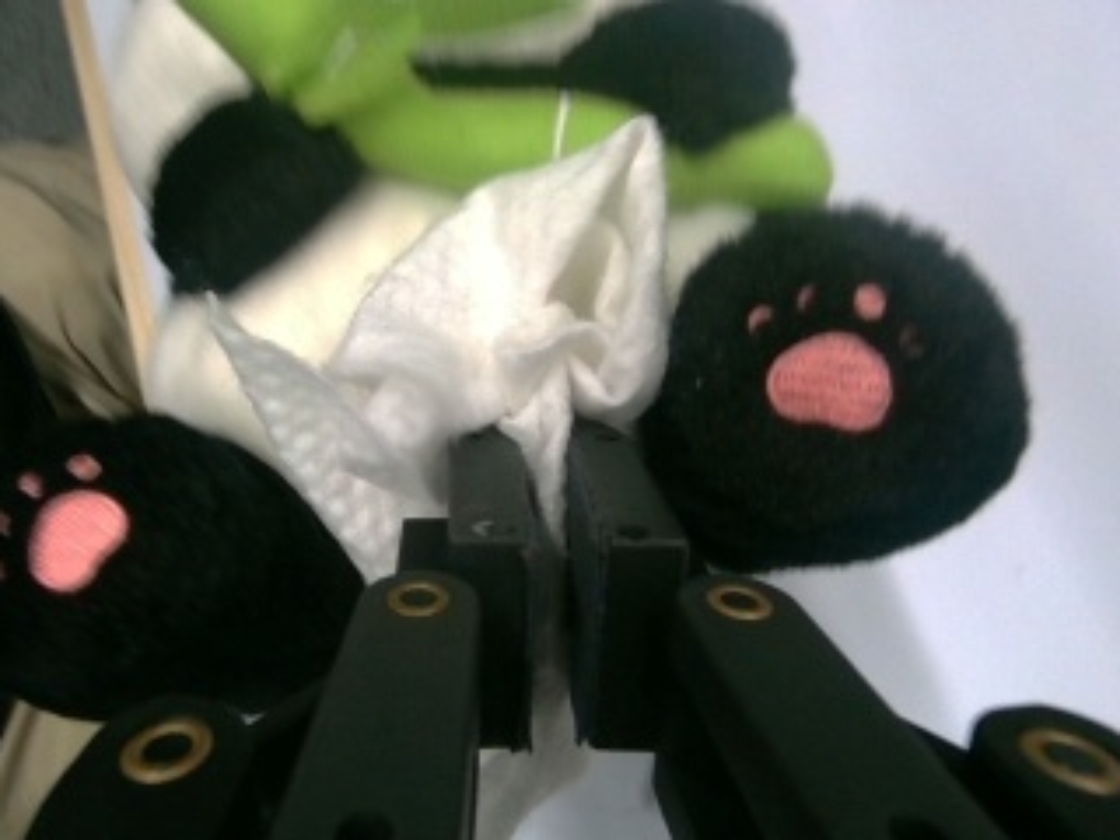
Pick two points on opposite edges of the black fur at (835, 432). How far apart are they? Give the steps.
True size ≈ 5.1 cm
Edge pixels: (816, 210), (847, 563)
Size in pixels = √((847 − 816)² + (563 − 210)²) = 354 px
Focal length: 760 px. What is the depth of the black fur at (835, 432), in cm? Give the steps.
Depth = focal length × true size ÷ size in pixels = 760 × 5.1 ÷ 354 = 10.9 cm
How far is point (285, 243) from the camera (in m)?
0.117
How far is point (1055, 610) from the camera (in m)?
0.206
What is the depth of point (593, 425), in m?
0.099
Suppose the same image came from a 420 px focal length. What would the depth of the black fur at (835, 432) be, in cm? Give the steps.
Depth = focal length × true size ÷ size in pixels = 420 × 5.1 ÷ 354 = 6.1 cm
